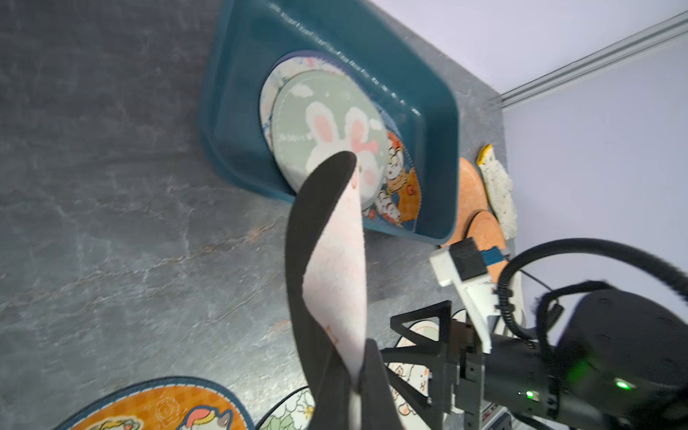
<question>How far is the spot at (82, 143) from me, looking through this camera? Report lengths in inches. Digits only.</question>
<answer>8</answer>
<question>Is the spot at (509, 40) at a shallower depth than the spot at (396, 108)? Reply YES or NO.</question>
<answer>NO.</answer>
<question>Which has the larger distance to the camera, the spot at (208, 378) or the spot at (371, 26)?</question>
<answer>spot at (371, 26)</answer>
<question>From the camera's viewpoint, is the spot at (109, 80) closer in than the spot at (357, 219)? Reply YES or NO.</question>
<answer>NO.</answer>
